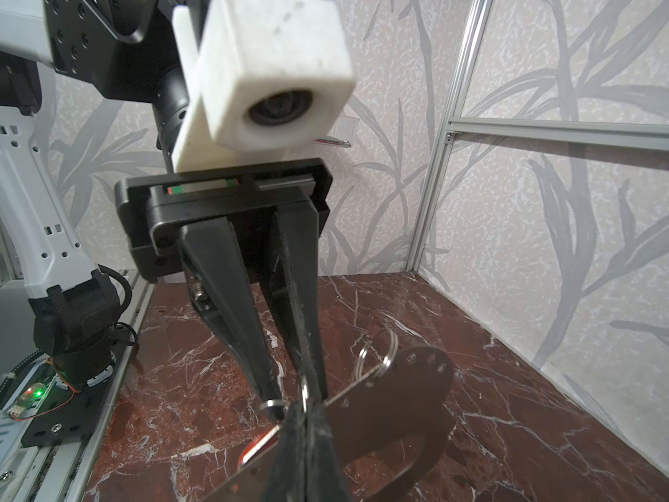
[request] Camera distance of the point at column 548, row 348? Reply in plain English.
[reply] I'd say 23.4 inches.
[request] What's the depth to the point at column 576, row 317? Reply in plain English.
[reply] About 21.8 inches from the camera.
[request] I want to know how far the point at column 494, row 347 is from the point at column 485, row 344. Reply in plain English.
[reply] Looks like 0.6 inches.
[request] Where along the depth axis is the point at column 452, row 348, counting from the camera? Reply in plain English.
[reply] It's roughly 23.1 inches from the lens.
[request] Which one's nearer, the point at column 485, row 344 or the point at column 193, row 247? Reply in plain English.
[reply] I'd say the point at column 193, row 247.
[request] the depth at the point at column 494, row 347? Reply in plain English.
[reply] Somewhere near 24.2 inches.
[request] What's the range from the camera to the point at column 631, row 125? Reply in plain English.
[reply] Depth: 18.1 inches.
